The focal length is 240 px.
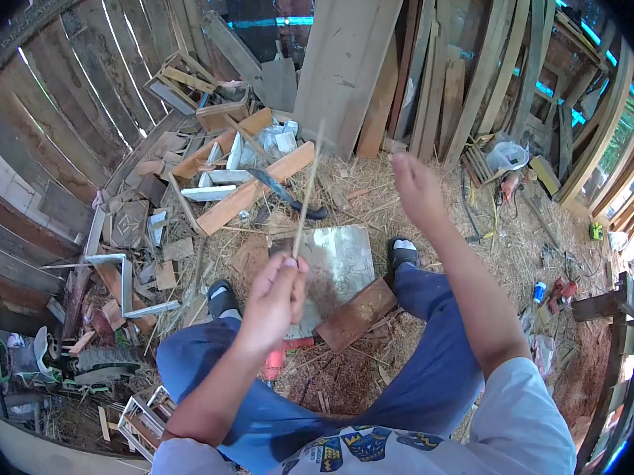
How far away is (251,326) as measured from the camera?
26.1cm

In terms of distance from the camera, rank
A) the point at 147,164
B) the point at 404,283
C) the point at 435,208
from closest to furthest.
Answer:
the point at 435,208 → the point at 404,283 → the point at 147,164

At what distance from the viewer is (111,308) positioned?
0.814 meters

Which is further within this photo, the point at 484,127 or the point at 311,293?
the point at 484,127

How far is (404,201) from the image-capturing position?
33.9cm

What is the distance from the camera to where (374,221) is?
970 millimetres

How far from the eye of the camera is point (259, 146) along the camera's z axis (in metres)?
1.116

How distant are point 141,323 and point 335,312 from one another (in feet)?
2.815

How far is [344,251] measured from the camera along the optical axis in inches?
28.79

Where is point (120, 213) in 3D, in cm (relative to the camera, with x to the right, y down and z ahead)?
(-100.2, -12.6, 94.4)

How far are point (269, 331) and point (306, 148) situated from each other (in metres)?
0.911

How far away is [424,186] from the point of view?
32.0 cm

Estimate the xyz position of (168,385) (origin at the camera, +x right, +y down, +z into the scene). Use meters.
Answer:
(-0.266, 0.266, 0.316)

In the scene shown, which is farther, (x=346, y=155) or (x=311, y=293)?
(x=346, y=155)

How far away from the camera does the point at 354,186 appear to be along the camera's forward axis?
3.362 ft

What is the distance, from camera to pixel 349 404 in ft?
2.406

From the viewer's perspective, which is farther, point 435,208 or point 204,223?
point 204,223

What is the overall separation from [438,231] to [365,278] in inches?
16.71

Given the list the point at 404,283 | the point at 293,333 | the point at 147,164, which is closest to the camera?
the point at 293,333

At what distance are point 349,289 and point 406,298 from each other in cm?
17.2

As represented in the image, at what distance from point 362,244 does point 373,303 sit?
185mm

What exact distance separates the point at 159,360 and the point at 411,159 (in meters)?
0.546

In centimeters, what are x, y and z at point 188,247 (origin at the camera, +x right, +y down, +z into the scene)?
(-56.2, 4.4, 96.4)
